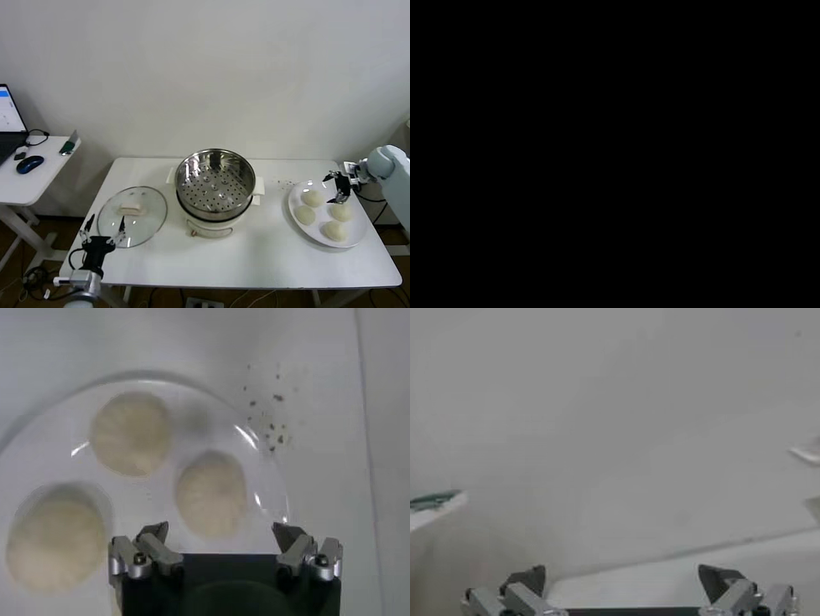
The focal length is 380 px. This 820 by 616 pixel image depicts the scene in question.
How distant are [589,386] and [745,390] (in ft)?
0.857

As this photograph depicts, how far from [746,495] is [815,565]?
0.166 meters

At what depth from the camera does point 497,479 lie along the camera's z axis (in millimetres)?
702

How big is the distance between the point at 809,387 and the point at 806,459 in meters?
0.335

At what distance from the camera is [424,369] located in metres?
0.690

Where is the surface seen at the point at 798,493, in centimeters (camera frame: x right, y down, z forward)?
(31.4, 5.4, 66.0)

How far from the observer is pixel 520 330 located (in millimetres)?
666

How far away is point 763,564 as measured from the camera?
1.888 feet

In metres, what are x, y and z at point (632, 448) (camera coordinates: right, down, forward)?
(0.030, -0.022, 0.674)

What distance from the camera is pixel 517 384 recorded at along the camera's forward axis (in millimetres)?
678

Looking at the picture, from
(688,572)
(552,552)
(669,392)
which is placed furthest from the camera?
(552,552)

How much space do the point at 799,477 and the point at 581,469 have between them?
0.376m

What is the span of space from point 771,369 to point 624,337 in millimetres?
248

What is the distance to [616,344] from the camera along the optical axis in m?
0.655

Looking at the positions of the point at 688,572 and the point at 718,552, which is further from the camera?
the point at 718,552

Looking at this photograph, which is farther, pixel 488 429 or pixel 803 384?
pixel 488 429

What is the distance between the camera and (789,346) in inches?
24.83

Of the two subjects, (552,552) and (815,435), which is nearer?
(815,435)

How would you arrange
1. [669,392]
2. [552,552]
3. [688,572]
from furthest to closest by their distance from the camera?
[552,552]
[669,392]
[688,572]

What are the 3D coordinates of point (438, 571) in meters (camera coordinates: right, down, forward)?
(-0.351, 0.217, 0.734)

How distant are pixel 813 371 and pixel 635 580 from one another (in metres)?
0.446

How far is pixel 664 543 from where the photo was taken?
690 millimetres

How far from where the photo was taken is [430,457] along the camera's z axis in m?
0.708
